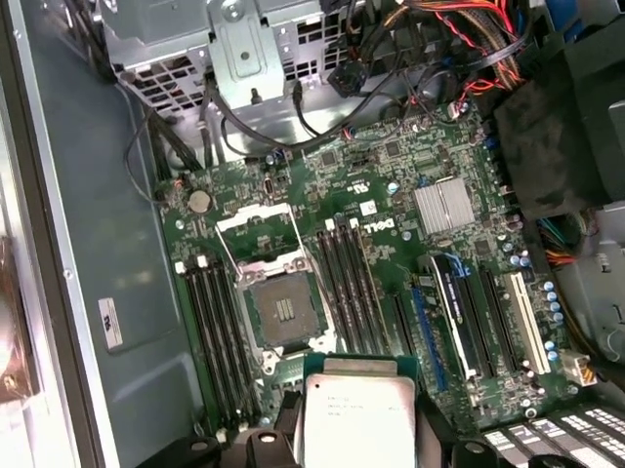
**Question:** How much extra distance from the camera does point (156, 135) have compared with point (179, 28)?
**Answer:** 3.7 inches

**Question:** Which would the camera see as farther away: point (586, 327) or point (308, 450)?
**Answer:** Point (586, 327)

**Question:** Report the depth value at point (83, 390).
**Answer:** 7.7 inches

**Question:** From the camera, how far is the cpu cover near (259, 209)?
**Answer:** 11.8 inches

